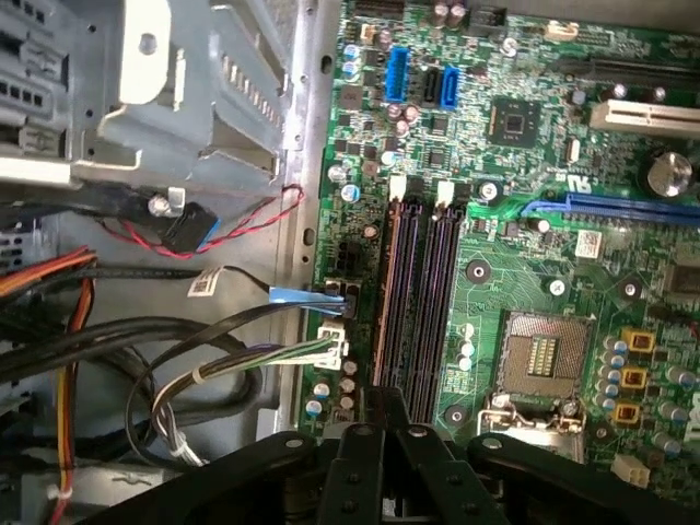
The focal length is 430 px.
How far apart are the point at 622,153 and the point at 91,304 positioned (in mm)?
265

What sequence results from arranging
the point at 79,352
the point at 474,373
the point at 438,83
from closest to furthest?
the point at 79,352
the point at 438,83
the point at 474,373

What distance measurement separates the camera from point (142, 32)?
0.063 m

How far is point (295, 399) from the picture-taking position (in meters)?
0.226

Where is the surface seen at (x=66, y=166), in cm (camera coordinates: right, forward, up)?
(-5.1, 7.7, 1.8)

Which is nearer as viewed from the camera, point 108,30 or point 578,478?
point 578,478

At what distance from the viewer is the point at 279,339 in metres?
0.228

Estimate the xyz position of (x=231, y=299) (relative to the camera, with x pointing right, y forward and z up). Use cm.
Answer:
(-6.3, 22.9, -1.7)

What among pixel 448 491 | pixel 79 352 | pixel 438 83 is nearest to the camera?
pixel 448 491

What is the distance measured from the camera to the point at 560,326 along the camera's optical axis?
211 mm

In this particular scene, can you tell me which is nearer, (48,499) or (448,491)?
(448,491)

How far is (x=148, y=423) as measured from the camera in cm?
21.8

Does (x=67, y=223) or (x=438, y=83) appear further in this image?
(x=67, y=223)

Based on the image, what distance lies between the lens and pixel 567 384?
0.215 m

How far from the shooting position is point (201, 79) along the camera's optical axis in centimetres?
9.5

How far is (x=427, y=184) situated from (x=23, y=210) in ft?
0.511

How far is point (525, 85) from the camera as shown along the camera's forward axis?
0.654 ft

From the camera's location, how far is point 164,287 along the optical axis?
0.228 metres

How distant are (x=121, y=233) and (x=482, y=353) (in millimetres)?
195

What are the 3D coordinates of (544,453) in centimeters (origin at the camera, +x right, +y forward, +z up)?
(4.6, 10.2, -4.4)

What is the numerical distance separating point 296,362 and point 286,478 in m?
0.079

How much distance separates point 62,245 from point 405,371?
0.627 ft

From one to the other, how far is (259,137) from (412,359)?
0.408ft
